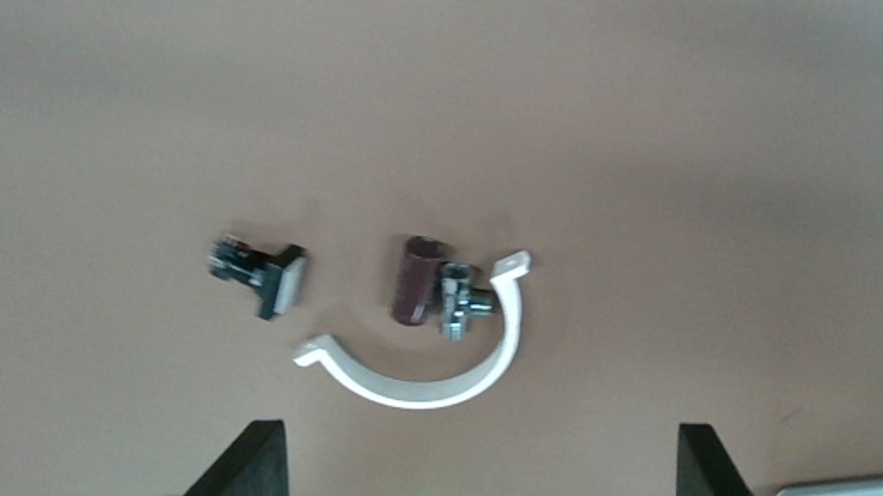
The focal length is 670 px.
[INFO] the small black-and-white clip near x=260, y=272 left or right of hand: left
